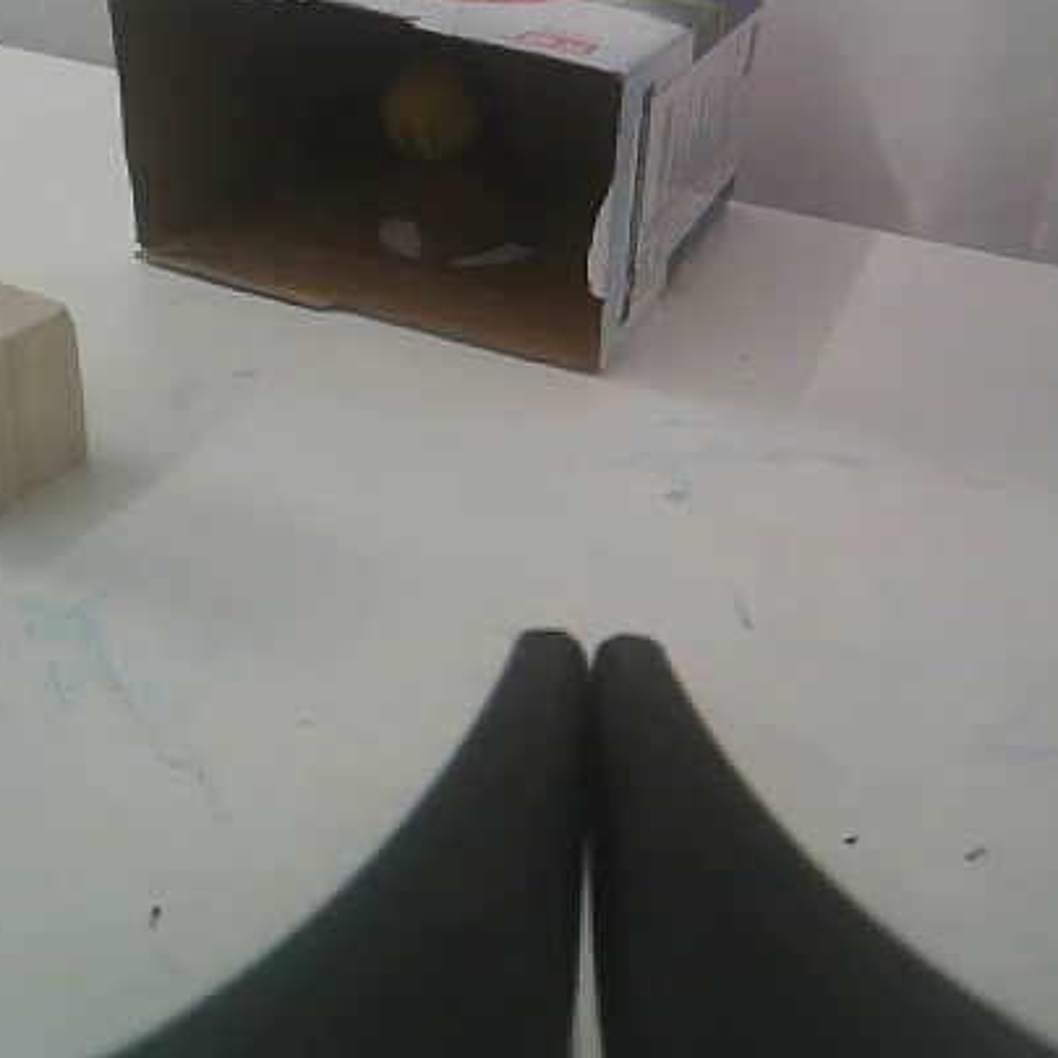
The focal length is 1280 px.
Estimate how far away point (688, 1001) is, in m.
0.062
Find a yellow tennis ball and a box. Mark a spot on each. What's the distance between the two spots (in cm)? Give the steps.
Yellow tennis ball: at (434, 105), depth ≈ 72.7 cm
Box: at (265, 45), depth ≈ 66.4 cm
Difference across the image ≈ 8.2 cm
Depth difference = 72.7 - 66.4 = 6.3 cm
Distance = sqrt(difference across the image^2 + depth difference^2) = sqrt(8.2^2 + 6.3^2) = 10.3 cm
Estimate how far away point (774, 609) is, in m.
0.429
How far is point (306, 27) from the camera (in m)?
0.691
